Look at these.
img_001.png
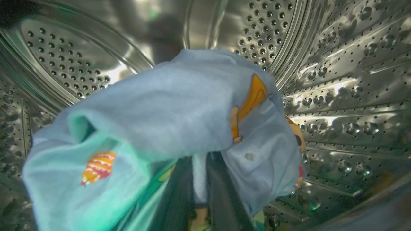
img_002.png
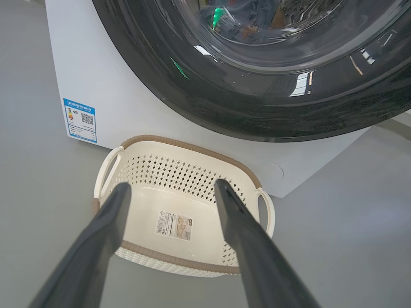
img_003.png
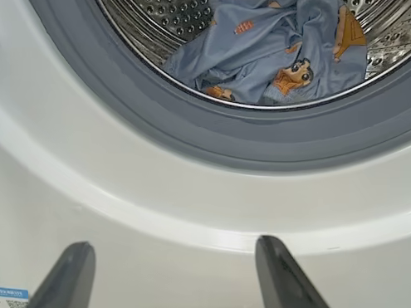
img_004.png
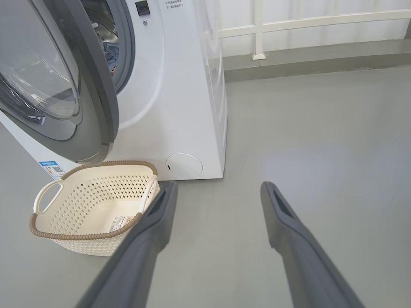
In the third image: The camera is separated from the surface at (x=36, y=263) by 37.2 centimetres.
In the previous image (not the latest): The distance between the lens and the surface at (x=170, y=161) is 31.2 centimetres.
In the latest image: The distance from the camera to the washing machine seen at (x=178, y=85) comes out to 43.1 centimetres.
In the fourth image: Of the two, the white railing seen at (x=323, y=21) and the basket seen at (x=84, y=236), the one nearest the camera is the basket.
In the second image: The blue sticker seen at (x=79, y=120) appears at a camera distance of 42.5 centimetres.
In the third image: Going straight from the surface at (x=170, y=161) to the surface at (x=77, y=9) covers 12.4 centimetres.
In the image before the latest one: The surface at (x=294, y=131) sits 32.4 centimetres from the camera.
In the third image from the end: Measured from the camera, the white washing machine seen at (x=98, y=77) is 34.8 centimetres away.
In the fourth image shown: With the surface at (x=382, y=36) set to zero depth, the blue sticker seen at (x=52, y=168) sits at -39.8 centimetres.
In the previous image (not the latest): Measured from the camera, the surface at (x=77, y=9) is 24.5 centimetres away.
